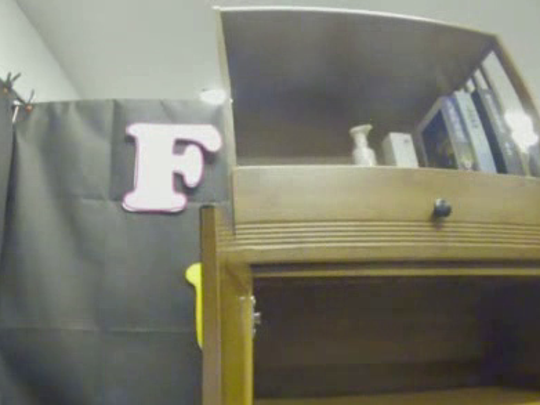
1. How far is the wooden shoe cabinet at pixel (406, 225) from where the picture was taken? Reply in plain English.
The wooden shoe cabinet at pixel (406, 225) has a depth from the camera of 64 cm.
2. In three-dimensional space, how far apart are point (334, 379) and the wooden shoe cabinet at pixel (406, 225)? Reply in plain English.
The vector from point (334, 379) to the wooden shoe cabinet at pixel (406, 225) has a length of 46 cm.
3. Determine whether point (434, 256) or point (334, 379) is closer to the camera. Reply in plain English.
In the depth comparison of point (434, 256) and point (334, 379), the closer one is point (434, 256).
4. How far is point (142, 184) from where the picture was taken? Reply in plain English.
The distance from the camera to point (142, 184) is 135 cm.
